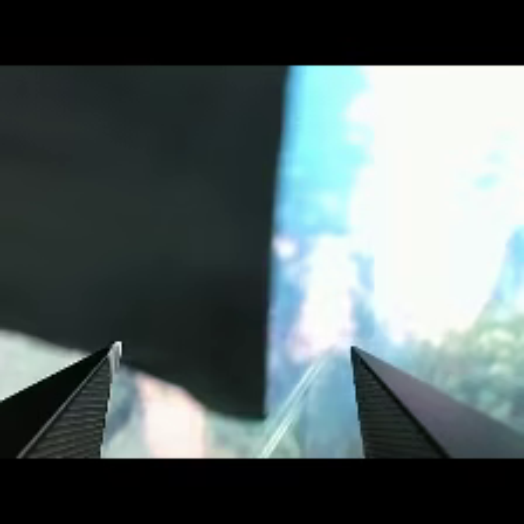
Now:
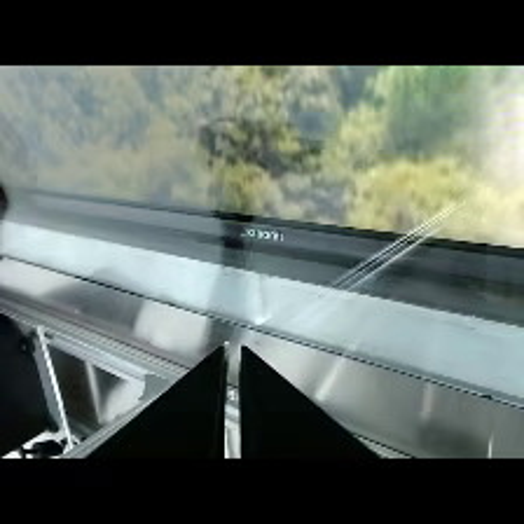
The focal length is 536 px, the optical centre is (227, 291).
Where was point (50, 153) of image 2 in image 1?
out of view
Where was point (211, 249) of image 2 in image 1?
out of view
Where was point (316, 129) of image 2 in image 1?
out of view
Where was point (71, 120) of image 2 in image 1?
out of view
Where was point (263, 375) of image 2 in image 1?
on the gripper
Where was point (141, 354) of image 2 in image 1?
out of view
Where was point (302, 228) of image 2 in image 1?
out of view
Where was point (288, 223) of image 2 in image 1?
out of view
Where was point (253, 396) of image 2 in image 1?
on the gripper
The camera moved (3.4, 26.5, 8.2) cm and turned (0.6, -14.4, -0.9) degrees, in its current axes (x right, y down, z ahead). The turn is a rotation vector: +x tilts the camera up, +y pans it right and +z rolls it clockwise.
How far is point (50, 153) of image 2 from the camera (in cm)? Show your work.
Match in image 1: out of view, so can't triangulate
Depth ~ 48.7 cm
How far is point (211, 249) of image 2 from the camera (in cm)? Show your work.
Match in image 1: out of view, so can't triangulate
Depth ~ 38.9 cm
